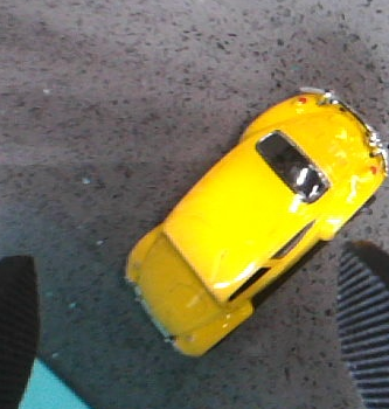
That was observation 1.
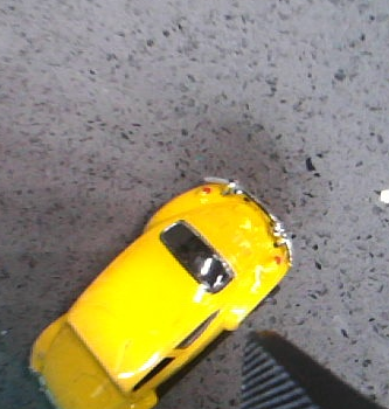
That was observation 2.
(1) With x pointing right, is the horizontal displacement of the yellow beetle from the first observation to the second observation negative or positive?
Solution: Negative
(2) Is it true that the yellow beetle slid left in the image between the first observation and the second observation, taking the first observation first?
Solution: Yes
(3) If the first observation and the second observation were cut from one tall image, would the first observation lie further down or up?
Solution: Down
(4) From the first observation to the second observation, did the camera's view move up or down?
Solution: Up
